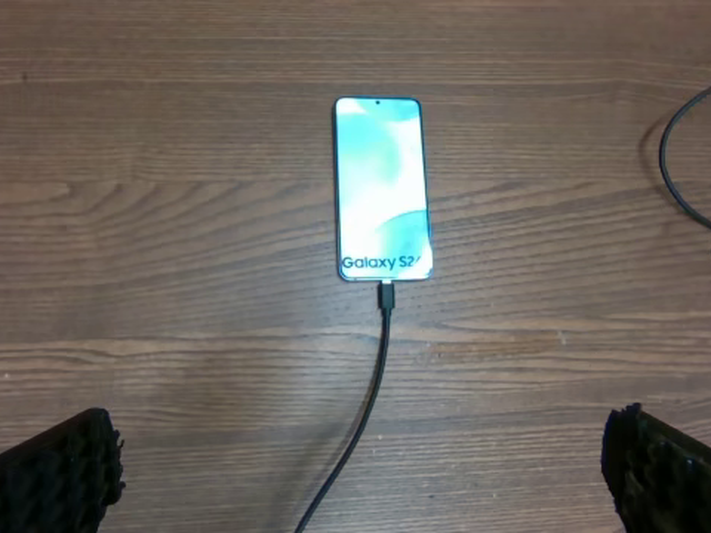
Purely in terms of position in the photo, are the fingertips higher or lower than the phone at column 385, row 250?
lower
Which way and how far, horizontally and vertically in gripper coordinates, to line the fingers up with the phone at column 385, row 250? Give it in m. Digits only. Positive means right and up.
0.03, -0.09
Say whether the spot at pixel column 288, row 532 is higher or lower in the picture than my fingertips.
lower
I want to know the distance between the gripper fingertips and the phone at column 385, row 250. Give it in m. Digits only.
0.30
